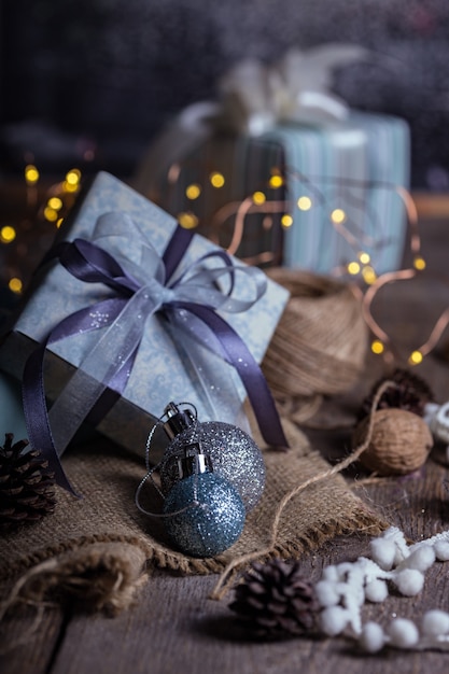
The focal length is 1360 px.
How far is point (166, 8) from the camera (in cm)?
147.4
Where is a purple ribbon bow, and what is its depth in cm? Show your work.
Position in the image: (130, 325)
Endpoints: (23, 398), (253, 267)
Span in the image = sqrt((253 - 23)^2 + (398 - 267)^2) = 265 px
Actual span: about 13.4 cm
Distance = focal length * actual span / span in the image = 1360 * 13.4 / 265 = 68.8 cm
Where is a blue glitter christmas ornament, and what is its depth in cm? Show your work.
Position in the image: (202, 485)
Endpoints: (193, 406), (209, 556)
Span in the image = sqrt((209 - 193)^2 + (556 - 406)^2) = 151 px
Actual span: about 6.8 cm
Distance = focal length * actual span / span in the image = 1360 * 6.8 / 151 = 61.2 cm
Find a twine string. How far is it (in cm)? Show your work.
Position in the image: (294, 492)
Endpoints: (212, 598), (395, 384)
Span in the image = sqrt((395 - 212)^2 + (598 - 384)^2) = 282 px
Actual span: about 12.4 cm
Distance = focal length * actual span / span in the image = 1360 * 12.4 / 282 = 59.8 cm
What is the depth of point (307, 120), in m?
1.102
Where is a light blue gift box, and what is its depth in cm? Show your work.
Position in the image: (308, 173)
Endpoints: (136, 184), (407, 188)
Span in the image = sqrt((407 - 136)^2 + (188 - 184)^2) = 271 px
Actual span: about 21.7 cm
Distance = focal length * actual span / span in the image = 1360 * 21.7 / 271 = 108.9 cm
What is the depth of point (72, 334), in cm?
66.8
